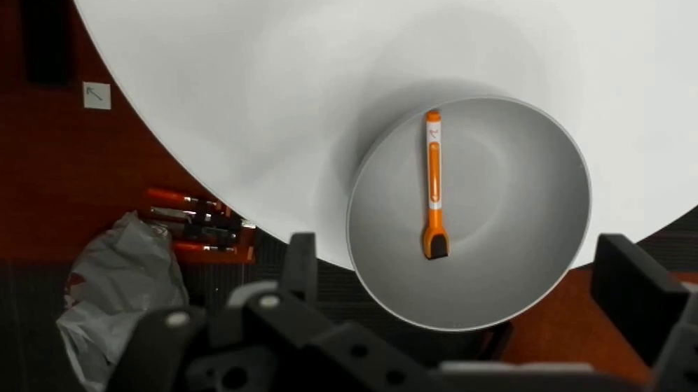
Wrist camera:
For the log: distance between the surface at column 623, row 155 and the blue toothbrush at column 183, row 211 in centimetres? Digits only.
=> not visible
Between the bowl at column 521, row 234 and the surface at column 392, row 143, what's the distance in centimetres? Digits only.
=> 13.0
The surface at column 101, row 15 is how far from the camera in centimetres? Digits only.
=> 33.1
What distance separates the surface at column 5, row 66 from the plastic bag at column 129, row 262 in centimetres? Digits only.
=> 45.7
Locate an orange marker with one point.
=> column 435, row 171
